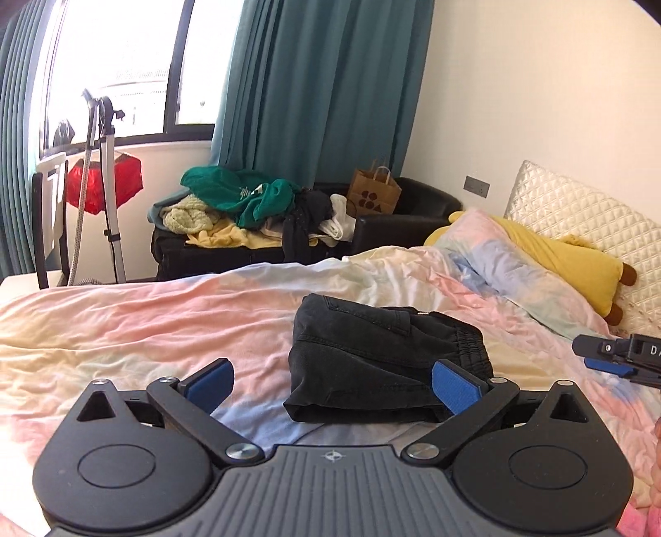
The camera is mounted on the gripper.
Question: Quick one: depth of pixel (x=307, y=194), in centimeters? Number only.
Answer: 146.2

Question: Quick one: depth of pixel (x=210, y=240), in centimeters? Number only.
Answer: 129.0

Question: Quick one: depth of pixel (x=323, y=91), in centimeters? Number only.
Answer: 153.0

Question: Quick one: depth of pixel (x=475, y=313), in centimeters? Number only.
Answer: 80.1

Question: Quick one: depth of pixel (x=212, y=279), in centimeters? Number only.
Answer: 65.5

